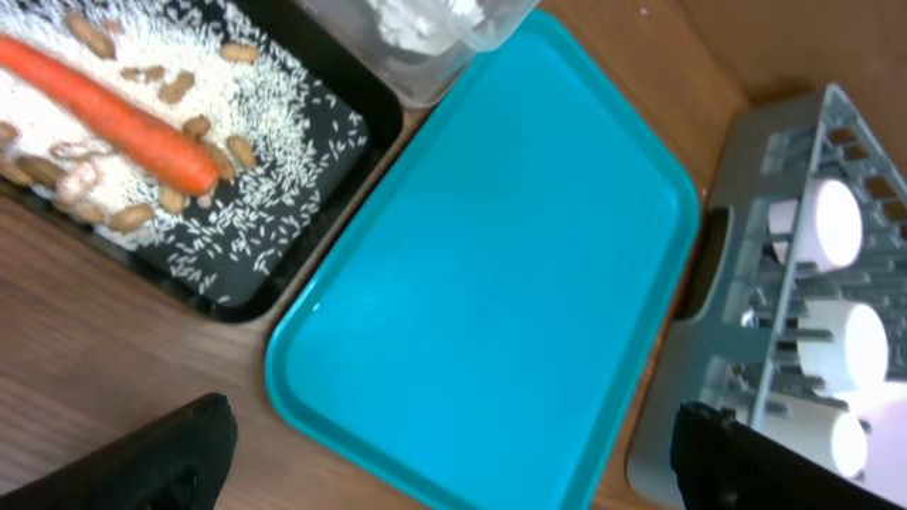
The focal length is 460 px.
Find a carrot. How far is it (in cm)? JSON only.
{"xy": [156, 146], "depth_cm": 25.3}
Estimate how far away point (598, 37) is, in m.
0.49
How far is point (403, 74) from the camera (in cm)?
35.5
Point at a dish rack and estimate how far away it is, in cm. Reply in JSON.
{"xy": [801, 140], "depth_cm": 50.7}
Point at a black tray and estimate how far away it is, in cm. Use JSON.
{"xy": [298, 36], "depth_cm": 30.7}
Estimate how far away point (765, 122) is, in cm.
55.5
